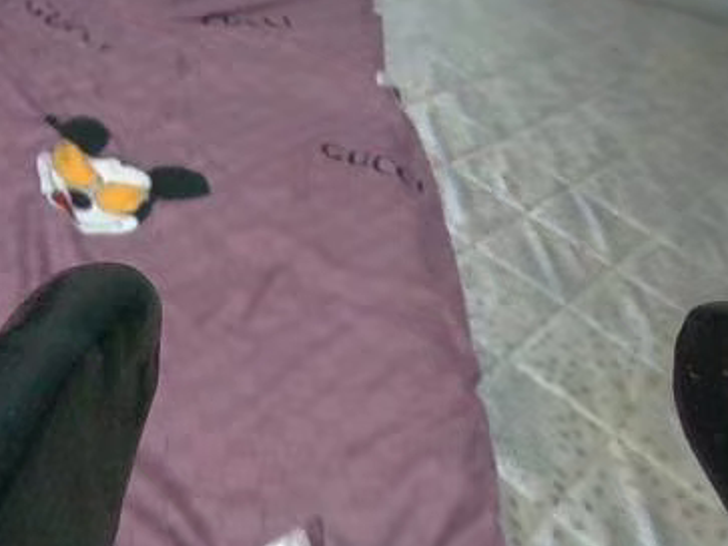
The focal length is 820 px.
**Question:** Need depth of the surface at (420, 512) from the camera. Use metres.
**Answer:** Estimated at 0.46m.

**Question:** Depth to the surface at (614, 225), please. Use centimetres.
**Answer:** The depth is 81cm.

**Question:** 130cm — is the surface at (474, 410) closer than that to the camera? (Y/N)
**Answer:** Y

